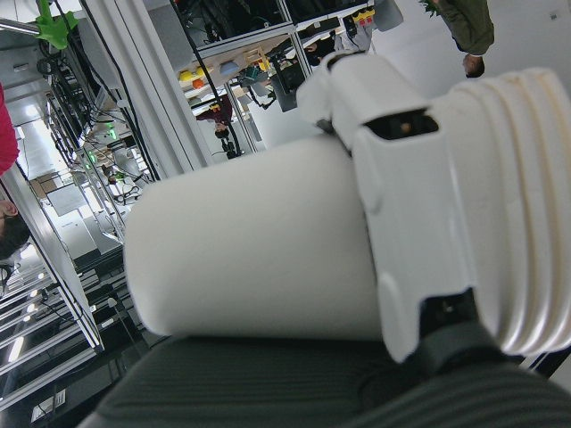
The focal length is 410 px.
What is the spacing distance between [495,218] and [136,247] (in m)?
0.10

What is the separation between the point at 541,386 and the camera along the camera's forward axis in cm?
8.1

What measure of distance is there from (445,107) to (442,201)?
2.7cm

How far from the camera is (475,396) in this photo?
0.256 feet

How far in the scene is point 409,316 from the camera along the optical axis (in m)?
0.09

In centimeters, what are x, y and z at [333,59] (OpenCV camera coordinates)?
(1.2, -4.2, 11.1)

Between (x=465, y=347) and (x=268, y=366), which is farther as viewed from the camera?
(x=268, y=366)

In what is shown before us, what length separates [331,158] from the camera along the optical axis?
0.364ft

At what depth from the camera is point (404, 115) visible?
0.09 metres

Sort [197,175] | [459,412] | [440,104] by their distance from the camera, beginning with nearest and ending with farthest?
[459,412], [440,104], [197,175]

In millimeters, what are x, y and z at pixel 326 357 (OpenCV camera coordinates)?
(11, 38, 113)

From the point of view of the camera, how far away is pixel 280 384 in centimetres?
10.0

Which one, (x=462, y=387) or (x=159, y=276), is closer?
(x=462, y=387)

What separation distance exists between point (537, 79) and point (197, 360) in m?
0.11

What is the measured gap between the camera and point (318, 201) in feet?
0.35

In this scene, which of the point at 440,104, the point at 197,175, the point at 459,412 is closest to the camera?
the point at 459,412

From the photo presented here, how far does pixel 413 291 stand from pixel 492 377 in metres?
0.02

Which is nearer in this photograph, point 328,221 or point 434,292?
point 434,292

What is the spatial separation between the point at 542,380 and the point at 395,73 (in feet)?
0.25

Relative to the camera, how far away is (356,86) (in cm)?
9.9

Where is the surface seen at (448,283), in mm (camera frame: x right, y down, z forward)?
(33, 13, 84)

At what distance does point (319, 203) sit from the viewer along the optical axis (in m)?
0.11
